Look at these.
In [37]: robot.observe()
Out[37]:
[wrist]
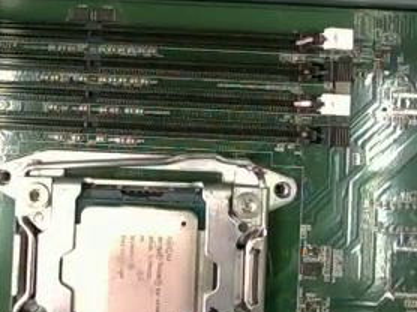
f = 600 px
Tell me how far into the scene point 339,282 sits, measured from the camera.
about 210 millimeters
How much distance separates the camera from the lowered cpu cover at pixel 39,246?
about 195 millimeters
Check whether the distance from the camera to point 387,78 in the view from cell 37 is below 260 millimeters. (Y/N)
Y
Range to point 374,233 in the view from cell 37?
about 210 millimeters
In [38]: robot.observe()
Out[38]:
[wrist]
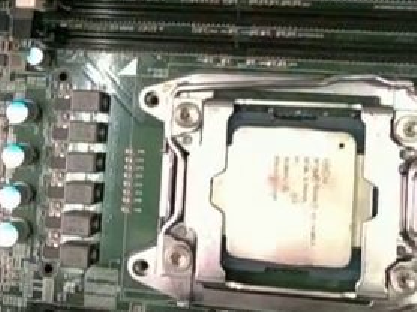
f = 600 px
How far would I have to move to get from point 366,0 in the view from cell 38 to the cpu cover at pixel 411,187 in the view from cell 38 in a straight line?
about 60 millimeters
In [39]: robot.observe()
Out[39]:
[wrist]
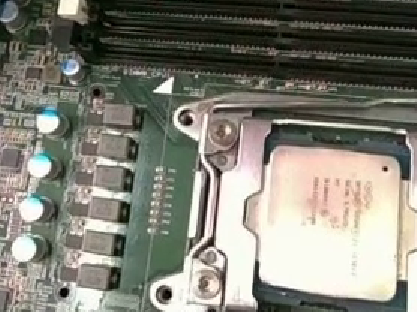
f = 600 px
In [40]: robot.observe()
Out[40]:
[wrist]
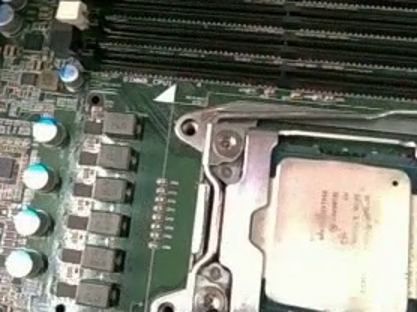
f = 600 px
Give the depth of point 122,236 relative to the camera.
about 182 millimeters
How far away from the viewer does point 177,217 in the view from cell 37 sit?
about 195 millimeters
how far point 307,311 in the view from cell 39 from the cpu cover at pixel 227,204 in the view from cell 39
about 38 millimeters
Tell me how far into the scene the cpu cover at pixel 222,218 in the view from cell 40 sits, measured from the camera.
about 180 millimeters
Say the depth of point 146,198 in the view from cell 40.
about 187 millimeters
